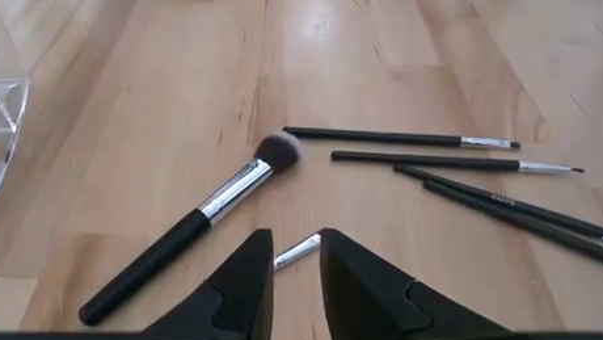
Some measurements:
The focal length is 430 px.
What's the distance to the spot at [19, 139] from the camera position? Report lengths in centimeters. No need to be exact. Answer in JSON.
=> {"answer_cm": 23}
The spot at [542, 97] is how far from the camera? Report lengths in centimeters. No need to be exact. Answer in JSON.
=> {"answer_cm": 30}
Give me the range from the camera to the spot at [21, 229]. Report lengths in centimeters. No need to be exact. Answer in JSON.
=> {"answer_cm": 19}
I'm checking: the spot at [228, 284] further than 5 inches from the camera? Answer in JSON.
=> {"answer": false}
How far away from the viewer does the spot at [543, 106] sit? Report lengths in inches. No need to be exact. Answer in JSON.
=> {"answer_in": 12}
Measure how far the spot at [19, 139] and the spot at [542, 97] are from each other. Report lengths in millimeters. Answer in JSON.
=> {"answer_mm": 334}
